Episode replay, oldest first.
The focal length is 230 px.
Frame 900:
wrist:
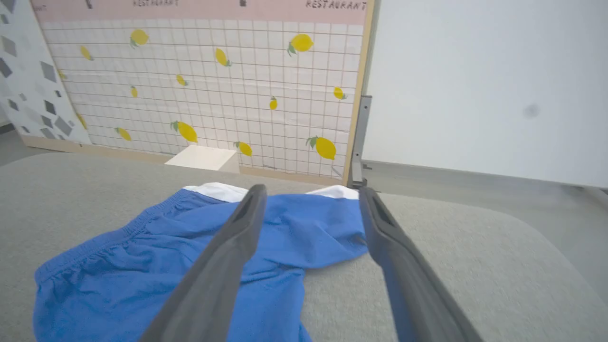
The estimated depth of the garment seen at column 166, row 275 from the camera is 23.3 cm.
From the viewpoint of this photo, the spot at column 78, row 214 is 32.3 cm away.
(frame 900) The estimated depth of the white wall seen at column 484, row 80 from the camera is 84.7 cm.
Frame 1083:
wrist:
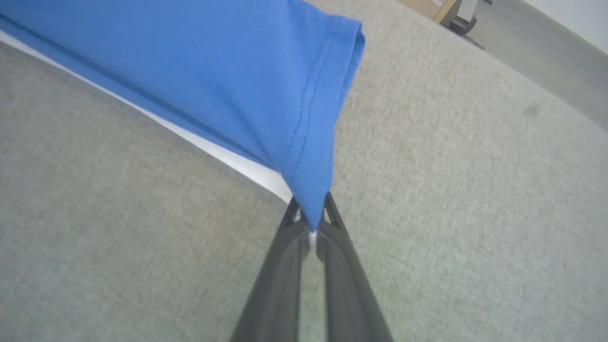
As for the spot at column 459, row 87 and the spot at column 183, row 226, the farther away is the spot at column 459, row 87.
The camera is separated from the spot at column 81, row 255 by 11.0 cm.
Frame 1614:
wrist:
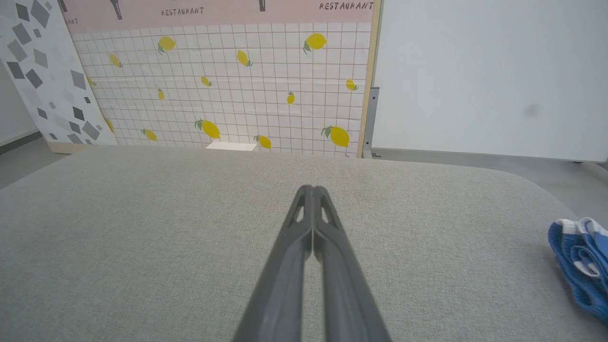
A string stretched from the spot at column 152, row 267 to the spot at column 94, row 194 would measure 22.8 cm.
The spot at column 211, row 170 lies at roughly 44.3 cm from the camera.
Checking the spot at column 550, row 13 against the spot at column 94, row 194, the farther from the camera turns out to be the spot at column 550, row 13.
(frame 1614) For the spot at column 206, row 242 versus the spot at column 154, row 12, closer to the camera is the spot at column 206, row 242.
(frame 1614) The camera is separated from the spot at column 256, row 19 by 81.5 cm.
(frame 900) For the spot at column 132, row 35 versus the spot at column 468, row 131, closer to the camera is the spot at column 132, row 35.
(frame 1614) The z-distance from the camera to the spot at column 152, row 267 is 26.5 cm.
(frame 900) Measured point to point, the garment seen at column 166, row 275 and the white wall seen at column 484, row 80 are 110.6 cm apart.
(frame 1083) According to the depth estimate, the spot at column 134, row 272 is 11.1 cm from the camera.
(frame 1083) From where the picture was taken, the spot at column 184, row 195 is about 12.2 cm away.
